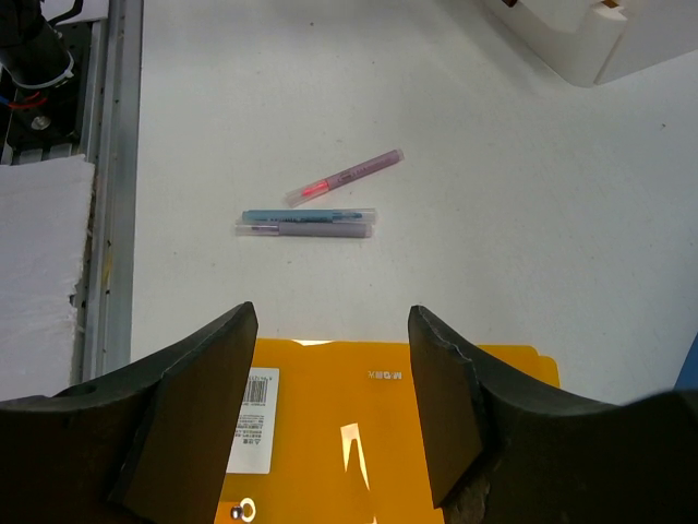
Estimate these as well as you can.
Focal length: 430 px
please estimate depth for the orange folder located at (305, 393)
Options: 31 cm | 16 cm | 58 cm
-> 31 cm
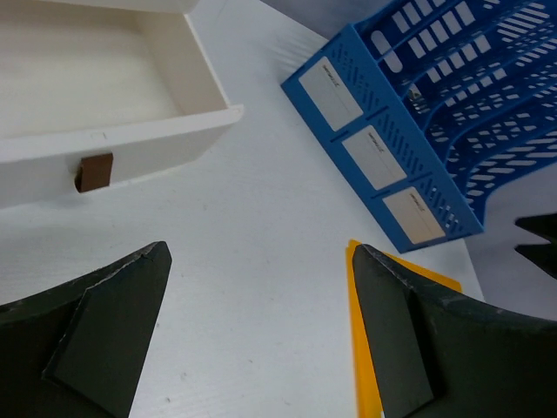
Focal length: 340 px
please estimate depth for the spot at pixel (71, 259)
Options: 25 cm | 87 cm | 13 cm | 47 cm
-> 25 cm
